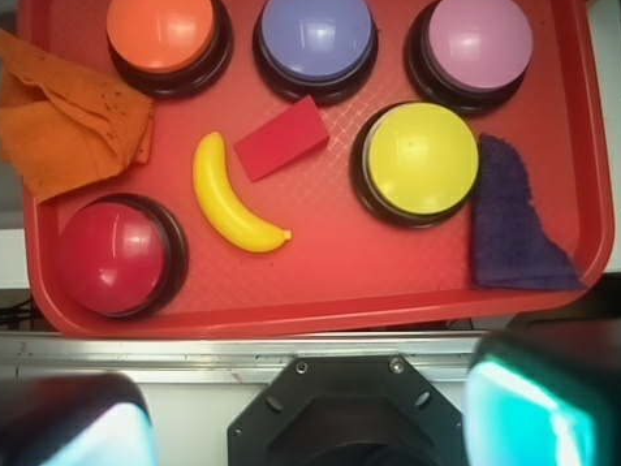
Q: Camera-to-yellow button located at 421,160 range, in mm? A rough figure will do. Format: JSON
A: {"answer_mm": 279}
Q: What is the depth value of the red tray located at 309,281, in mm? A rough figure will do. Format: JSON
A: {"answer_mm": 307}
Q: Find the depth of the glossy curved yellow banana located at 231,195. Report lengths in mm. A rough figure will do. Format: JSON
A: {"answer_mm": 290}
